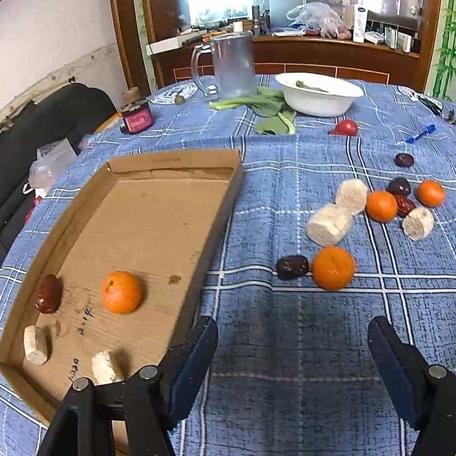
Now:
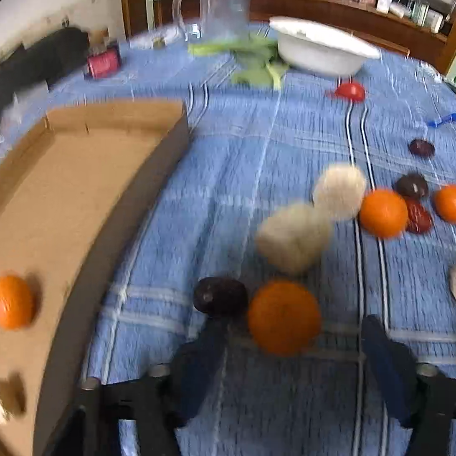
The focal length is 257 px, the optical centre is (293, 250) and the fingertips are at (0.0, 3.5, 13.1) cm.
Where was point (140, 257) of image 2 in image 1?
[228, 251]
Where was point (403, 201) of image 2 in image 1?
[393, 198]
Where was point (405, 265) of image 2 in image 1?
[401, 235]
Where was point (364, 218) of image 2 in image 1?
[370, 211]
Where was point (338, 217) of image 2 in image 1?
[353, 211]
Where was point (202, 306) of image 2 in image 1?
[283, 272]
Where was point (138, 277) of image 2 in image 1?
[230, 262]
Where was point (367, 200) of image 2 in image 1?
[370, 200]
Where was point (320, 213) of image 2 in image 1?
[343, 208]
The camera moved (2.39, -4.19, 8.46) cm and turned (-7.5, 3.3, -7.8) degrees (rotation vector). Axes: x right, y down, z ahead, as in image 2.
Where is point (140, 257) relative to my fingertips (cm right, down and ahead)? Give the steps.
In image 1: (228, 251)
Lens distortion: too large to triangulate
Depth ≈ 13.2 cm
Right of the camera ≈ -9.0 cm
Down from the camera ≈ 0.4 cm
Offset = (right, down, depth) - fingertips = (-9.0, 0.4, 13.2) - (0.0, 3.5, 13.1) = (-9.0, -3.1, 0.1) cm
Is that point where the fingertips would close? no
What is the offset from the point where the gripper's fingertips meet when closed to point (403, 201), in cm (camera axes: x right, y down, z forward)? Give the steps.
In image 1: (393, 198)
Lens distortion: too large to triangulate
Depth ≈ 14.6 cm
Right of the camera ≈ 6.8 cm
Down from the camera ≈ -3.0 cm
Offset = (right, down, depth) - fingertips = (6.8, -3.0, 14.6) - (0.0, 3.5, 13.1) = (6.8, -6.5, 1.5) cm
Is that point where the fingertips would close? no
